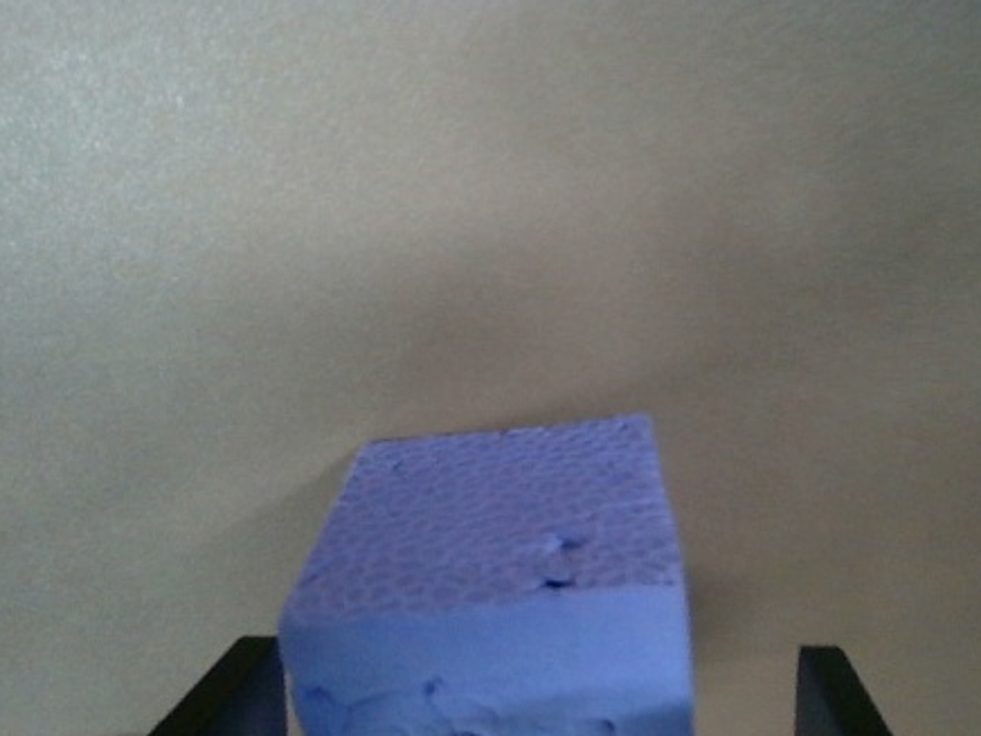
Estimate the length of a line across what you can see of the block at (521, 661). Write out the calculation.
Actual size: about 5.8 cm
Edges: (290, 675), (690, 651)
Size in the image = sqrt((690 - 290)^2 + (675 - 651)^2) = 401 px
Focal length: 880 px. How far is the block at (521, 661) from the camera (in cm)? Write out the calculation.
Distance from the camera = focal length * actual size / size in the image = 880 * 5.8 / 401 = 12.7 cm
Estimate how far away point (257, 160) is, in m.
0.16
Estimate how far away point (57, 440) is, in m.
0.17
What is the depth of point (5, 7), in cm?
14.9
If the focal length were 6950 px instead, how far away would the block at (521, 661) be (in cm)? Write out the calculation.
Distance from the camera = focal length * actual size / size in the image = 6950 * 5.8 / 401 = 100.5 cm
